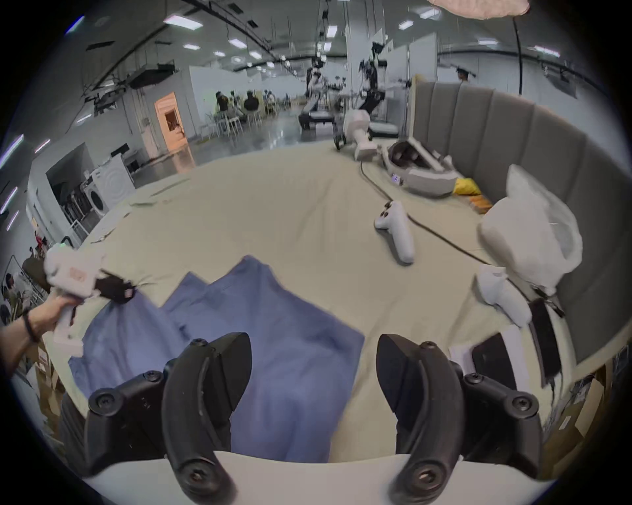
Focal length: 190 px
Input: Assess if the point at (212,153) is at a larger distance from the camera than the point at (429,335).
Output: Yes.
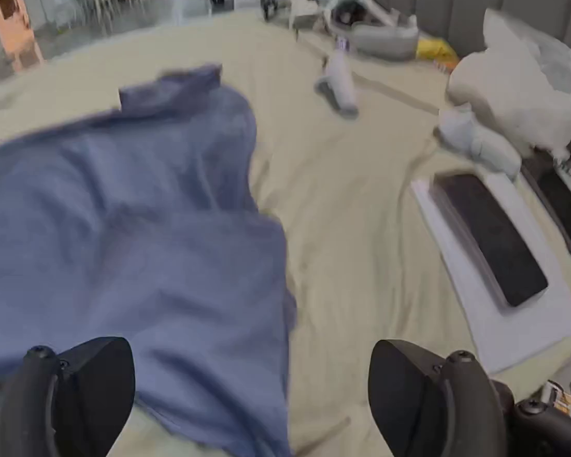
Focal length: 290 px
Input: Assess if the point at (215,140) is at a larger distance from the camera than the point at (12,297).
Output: Yes.
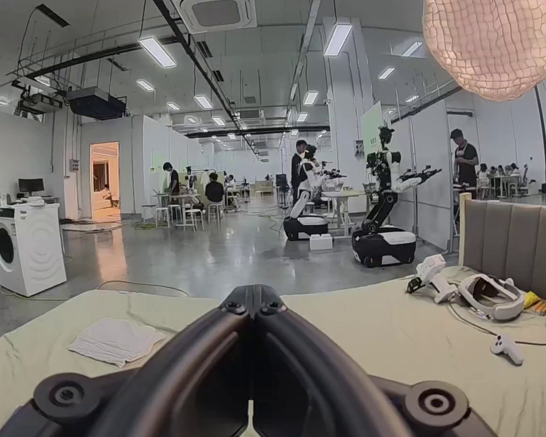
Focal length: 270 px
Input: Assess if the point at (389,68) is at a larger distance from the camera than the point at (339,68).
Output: Yes.
